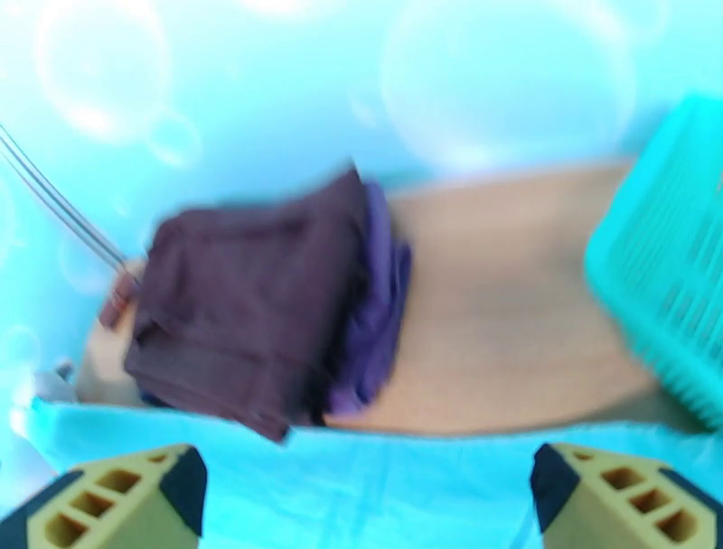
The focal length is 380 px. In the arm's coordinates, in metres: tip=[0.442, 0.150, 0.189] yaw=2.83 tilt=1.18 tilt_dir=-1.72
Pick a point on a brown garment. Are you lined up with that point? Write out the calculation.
Brown garment: at (247, 288)
Going straight down, the gripper lands at: (469, 506)
Gap right in the image: about -0.149 m
Gap up in the image: about 0.169 m
Image right, in the arm's axes = (cos(yaw), sin(yaw)) = (cos(2.83), sin(2.83)) = (-0.952, 0.307)
Image up, in the arm's axes = (-sin(yaw), cos(yaw)) = (-0.307, -0.952)
Move = gap right * image right + gap up * image up = -0.149 * (-0.952, 0.307) + 0.169 * (-0.307, -0.952) = (0.090, -0.207) m
New position = tip + move = (0.442, 0.150) + (0.090, -0.207) = (0.532, -0.057) m
Length of the move = sqrt(0.090^2 + (-0.207)^2) = 0.226 m
Lined up (within 0.02 m)? 0.226 >= 0.02, so no
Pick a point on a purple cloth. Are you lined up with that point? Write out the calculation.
Purple cloth: at (375, 321)
Going straight down, the gripper lands at: (469, 506)
Gap right in the image: about -0.054 m
Gap up in the image: about 0.146 m
Image right, in the arm's axes = (cos(yaw), sin(yaw)) = (cos(2.83), sin(2.83)) = (-0.952, 0.307)
Image up, in the arm's axes = (-sin(yaw), cos(yaw)) = (-0.307, -0.952)
Move = gap right * image right + gap up * image up = -0.054 * (-0.952, 0.307) + 0.146 * (-0.307, -0.952) = (0.007, -0.156) m
New position = tip + move = (0.442, 0.150) + (0.007, -0.156) = (0.449, -0.006) m
Length of the move = sqrt(0.007^2 + (-0.156)^2) = 0.156 m
Lined up (within 0.02 m)? 0.156 >= 0.02, so no
